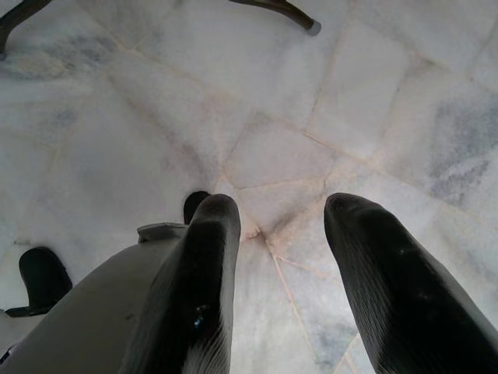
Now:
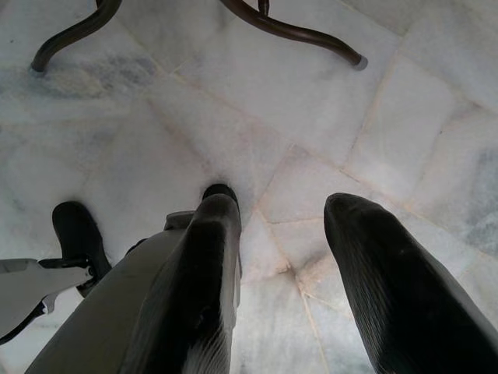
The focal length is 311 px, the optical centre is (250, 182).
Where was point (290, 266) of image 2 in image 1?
[260, 230]
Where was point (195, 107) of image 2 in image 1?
[156, 80]
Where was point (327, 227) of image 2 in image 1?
on the gripper
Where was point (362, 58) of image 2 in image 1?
[314, 22]
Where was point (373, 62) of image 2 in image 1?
[326, 27]
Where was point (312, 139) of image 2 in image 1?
[273, 104]
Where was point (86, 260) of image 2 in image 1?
moved
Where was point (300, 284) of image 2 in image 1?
[271, 248]
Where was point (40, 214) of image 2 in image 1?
[8, 196]
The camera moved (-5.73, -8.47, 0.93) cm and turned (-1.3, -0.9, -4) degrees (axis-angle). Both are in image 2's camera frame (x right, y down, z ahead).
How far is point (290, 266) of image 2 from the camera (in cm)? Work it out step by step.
In image 1: (260, 230)
Lens distortion: small
Corrected for the turn = (260, 230) rotated by (1.3, 0.9, 4) degrees = (262, 224)
Parallax in y = 224 - 266 = -42 px
Pixels from centre = 224 - 182 = 42 px
Depth = (focal length × move down - pixels from centre × move ahead) / parallax = (311 × (-8.47) - 42 × 0.93) / (-42) = (-2634.17 - 39.06) / (-42) = -2673.23 / (-42) = 63.6 cm
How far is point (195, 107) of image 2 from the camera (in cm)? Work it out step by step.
In image 1: (156, 80)
Lens distortion: small
Corrected for the turn = (156, 80) rotated by (1.3, 0.9, 4) degrees = (168, 66)
Parallax in y = 66 - 107 = -41 px
Pixels from centre = 66 - 182 = -116 px
Depth = (focal length × move down - pixels from centre × move ahead) / parallax = (311 × (-8.47) - (-116) × 0.93) / (-41) = (-2634.17 - (-107.88)) / (-41) = -2526.29 / (-41) = 61.6 cm
